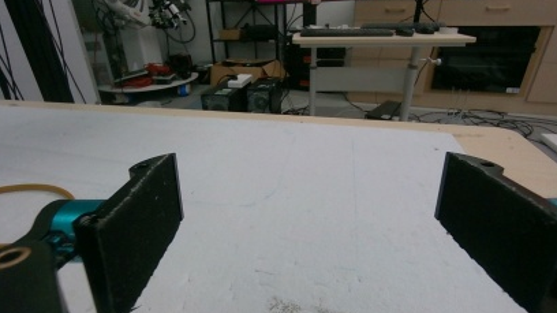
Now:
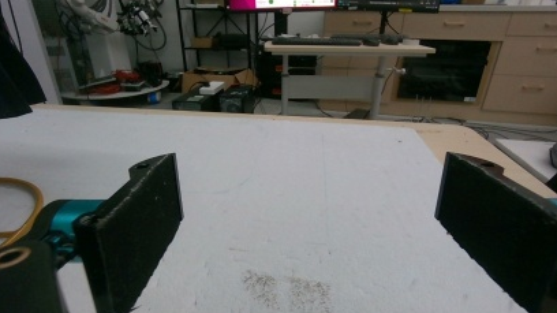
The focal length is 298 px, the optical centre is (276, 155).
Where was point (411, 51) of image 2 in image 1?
[448, 40]
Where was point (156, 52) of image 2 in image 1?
[185, 45]
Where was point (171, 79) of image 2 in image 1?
[200, 72]
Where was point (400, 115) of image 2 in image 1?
[434, 107]
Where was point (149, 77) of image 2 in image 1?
[179, 69]
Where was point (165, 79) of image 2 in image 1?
[195, 72]
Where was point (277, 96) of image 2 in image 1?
[305, 88]
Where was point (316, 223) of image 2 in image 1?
[345, 244]
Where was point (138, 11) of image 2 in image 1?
[169, 5]
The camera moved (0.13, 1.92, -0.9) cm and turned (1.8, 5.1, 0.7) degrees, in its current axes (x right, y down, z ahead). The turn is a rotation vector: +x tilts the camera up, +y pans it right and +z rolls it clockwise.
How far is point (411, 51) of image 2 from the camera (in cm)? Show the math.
In image 1: (448, 40)
Lens distortion: small
With the camera's turn undone = (448, 40) rotated by (-1.8, -5.1, -0.7) degrees = (411, 54)
Parallax in y = 54 - 51 = 3 px, too small to triangulate
Depth by eye ≈ 138.1 cm
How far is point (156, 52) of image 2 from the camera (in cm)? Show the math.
In image 1: (185, 45)
Lens distortion: small
With the camera's turn undone = (185, 45) rotated by (-1.8, -5.1, -0.7) degrees = (155, 53)
Parallax in x = 155 - 156 = -1 px, too small to triangulate
Depth by eye ≈ 330.6 cm
